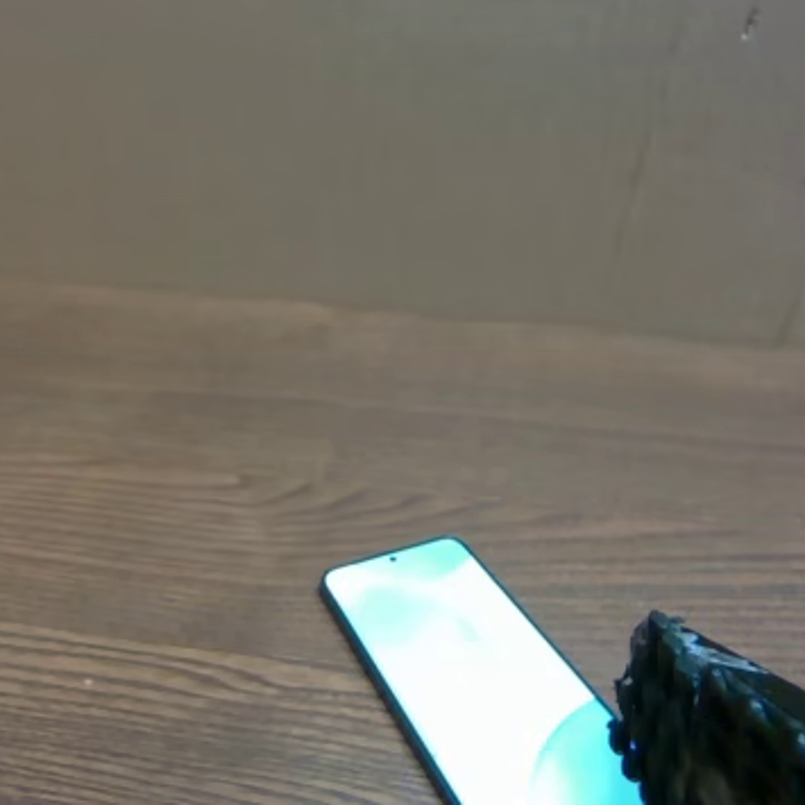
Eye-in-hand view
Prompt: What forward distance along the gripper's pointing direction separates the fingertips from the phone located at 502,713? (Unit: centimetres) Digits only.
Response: 12.6

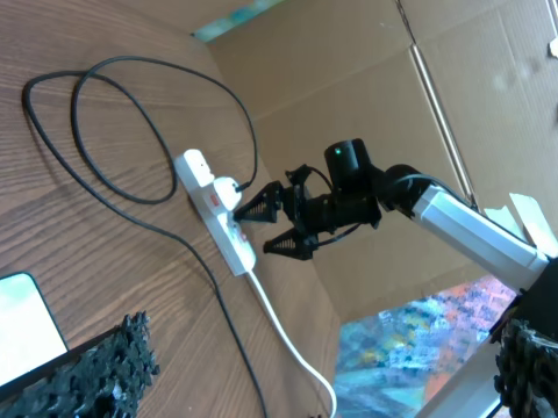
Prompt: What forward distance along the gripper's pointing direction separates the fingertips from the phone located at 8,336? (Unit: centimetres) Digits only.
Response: 12.0

